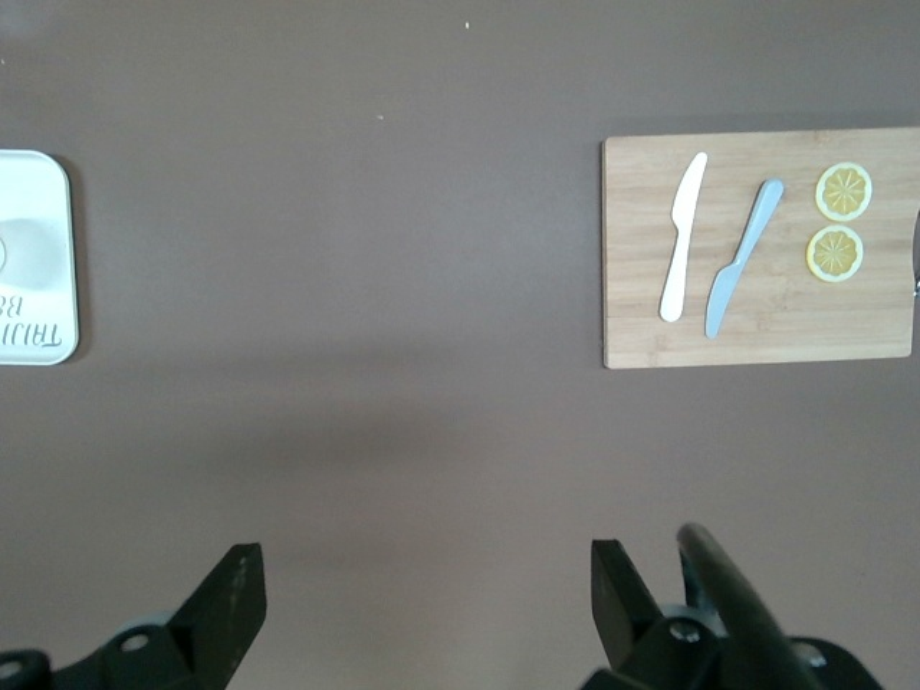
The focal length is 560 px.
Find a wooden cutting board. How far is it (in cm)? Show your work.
Pixel: (787, 315)
Endpoints: (758, 132), (766, 361)
Size in the image = √((766 − 758)² + (361 − 132)²) = 229 px
Real size ≈ 23.7 cm
Depth = focal length × real size ÷ size in the image = 560 × 23.7 ÷ 229 = 58.0 cm
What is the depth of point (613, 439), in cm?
61.3
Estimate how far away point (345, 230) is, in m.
0.583
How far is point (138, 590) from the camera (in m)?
0.628
